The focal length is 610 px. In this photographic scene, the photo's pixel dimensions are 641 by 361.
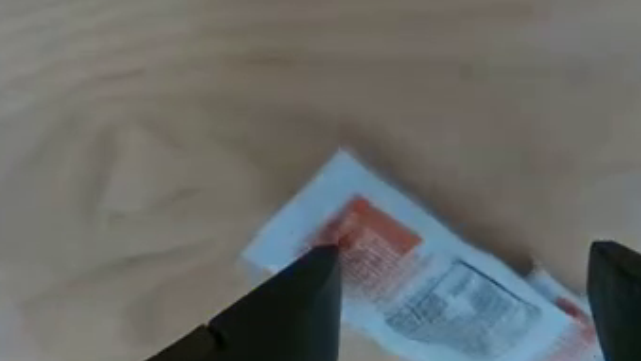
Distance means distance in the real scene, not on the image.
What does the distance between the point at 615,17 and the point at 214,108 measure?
0.221 feet

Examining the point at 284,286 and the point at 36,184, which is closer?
the point at 284,286

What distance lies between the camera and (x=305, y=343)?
0.083m

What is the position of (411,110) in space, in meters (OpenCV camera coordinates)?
(0.016, -0.012, 0.103)

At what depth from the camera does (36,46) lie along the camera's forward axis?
99mm

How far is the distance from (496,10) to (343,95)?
2.8 centimetres

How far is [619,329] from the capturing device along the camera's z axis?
8.8 centimetres

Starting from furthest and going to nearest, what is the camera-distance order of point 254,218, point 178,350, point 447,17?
point 254,218
point 447,17
point 178,350

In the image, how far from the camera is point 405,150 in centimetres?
10.7

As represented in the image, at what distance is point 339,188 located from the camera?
0.110m

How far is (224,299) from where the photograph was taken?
0.125m

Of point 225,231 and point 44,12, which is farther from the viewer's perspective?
point 225,231

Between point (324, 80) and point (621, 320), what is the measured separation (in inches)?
2.34

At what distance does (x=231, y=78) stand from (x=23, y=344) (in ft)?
0.241

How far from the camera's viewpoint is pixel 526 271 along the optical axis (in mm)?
120

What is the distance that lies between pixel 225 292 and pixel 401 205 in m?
0.039

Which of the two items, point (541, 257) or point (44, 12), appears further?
point (541, 257)

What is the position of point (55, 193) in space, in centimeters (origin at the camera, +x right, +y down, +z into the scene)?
(-4.5, 0.2, 11.3)

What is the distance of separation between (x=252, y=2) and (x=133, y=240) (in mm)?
51

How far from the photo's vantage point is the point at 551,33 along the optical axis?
95mm

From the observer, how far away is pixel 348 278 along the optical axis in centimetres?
12.0

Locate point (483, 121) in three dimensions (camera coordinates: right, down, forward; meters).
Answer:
(0.028, -0.010, 0.103)

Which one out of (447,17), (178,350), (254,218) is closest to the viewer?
(178,350)
